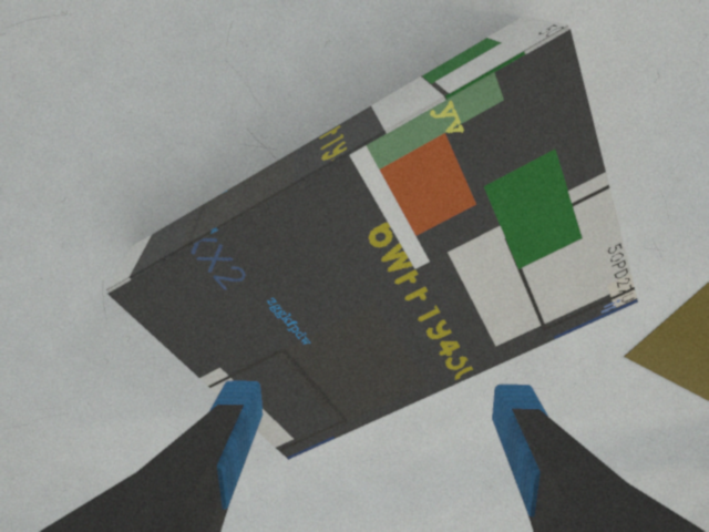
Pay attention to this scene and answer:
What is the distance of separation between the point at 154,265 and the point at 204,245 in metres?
0.021

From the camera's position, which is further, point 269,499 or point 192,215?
point 269,499

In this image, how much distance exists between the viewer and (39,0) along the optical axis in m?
0.152

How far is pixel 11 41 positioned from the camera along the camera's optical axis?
0.157 meters

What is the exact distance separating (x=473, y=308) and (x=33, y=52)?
0.613 feet

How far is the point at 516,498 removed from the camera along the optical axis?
1.120ft

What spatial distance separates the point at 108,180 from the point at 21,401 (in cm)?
14.0

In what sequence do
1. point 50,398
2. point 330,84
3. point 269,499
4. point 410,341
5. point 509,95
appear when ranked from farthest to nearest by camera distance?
point 269,499 → point 50,398 → point 410,341 → point 330,84 → point 509,95

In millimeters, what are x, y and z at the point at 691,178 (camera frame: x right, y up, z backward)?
(154, 40, -214)

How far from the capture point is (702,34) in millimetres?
180

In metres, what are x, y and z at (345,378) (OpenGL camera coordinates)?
(-0.004, -0.050, -0.210)

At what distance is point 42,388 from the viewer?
0.239m

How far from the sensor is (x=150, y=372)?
0.791 feet

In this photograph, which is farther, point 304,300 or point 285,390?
point 285,390

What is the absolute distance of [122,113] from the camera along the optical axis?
0.173 m

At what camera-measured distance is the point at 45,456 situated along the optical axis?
26.6cm

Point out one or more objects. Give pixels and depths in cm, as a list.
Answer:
- book (397, 246): 17.6 cm

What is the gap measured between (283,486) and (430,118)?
0.254 m
